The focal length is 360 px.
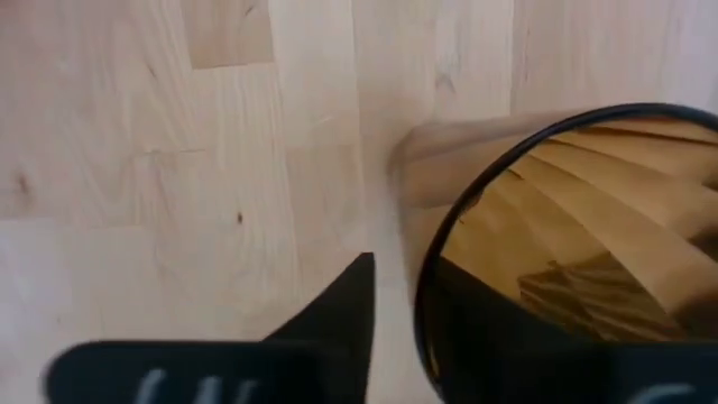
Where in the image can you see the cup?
(583, 225)

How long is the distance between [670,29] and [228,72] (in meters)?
0.267

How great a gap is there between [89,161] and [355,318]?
0.231 meters

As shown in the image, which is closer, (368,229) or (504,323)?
(504,323)

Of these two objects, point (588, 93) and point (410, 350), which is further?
point (410, 350)

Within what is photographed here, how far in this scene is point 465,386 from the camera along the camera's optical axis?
72 millimetres

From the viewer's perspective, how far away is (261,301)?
0.825 feet

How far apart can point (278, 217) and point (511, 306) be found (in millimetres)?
186

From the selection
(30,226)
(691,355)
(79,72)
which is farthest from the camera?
(30,226)

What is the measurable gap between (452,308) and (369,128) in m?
0.164

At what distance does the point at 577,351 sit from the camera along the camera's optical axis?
0.040 m

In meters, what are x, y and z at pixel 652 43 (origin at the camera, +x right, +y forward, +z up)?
(0.179, 0.221, 0.099)

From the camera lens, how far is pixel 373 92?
22.0 centimetres

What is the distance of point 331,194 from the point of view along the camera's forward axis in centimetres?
23.5

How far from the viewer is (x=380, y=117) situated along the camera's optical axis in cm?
22.4

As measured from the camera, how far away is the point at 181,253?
9.42 inches

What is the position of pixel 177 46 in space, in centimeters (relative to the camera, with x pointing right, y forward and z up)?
(-10.5, 20.7, 9.0)

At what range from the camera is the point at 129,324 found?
9.87 inches
